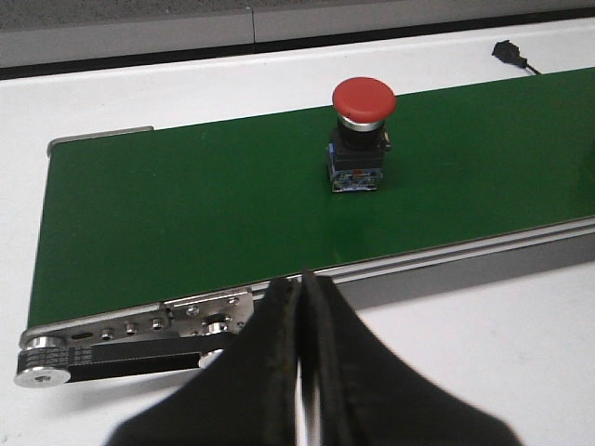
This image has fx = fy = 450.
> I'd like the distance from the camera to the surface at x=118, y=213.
309 millimeters
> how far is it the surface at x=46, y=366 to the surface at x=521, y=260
339 millimeters
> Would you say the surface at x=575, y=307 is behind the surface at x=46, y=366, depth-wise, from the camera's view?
Yes
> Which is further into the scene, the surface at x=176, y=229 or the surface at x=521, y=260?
The surface at x=521, y=260
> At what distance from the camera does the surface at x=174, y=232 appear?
301 millimeters
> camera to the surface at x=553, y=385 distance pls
313 millimeters
